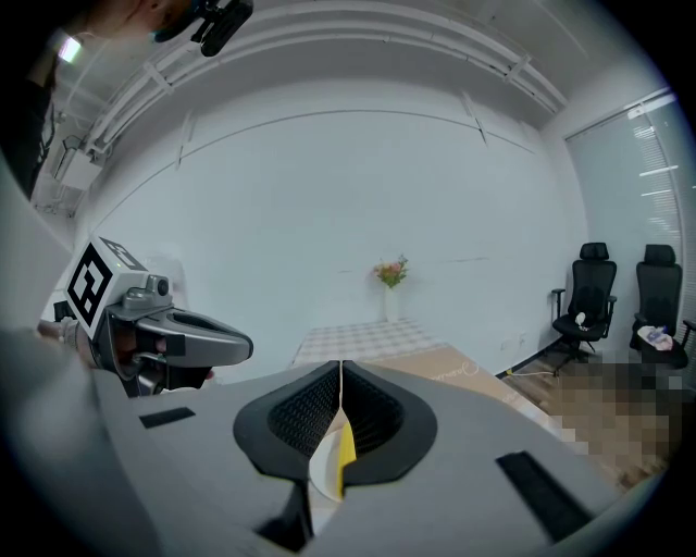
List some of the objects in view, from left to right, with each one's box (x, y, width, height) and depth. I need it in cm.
checkered tablecloth: [293, 320, 155, 46]; 68.5 cm
white flower vase: [384, 285, 15, 38]; 86.7 cm

